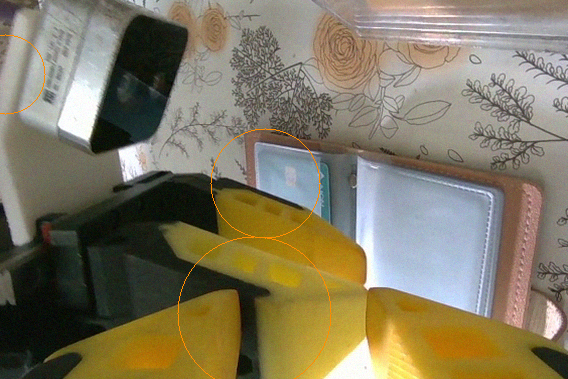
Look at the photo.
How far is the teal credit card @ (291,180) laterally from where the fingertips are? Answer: It's 0.4 cm left.
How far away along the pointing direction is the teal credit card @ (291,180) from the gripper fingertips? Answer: 11.4 cm in the pointing direction.
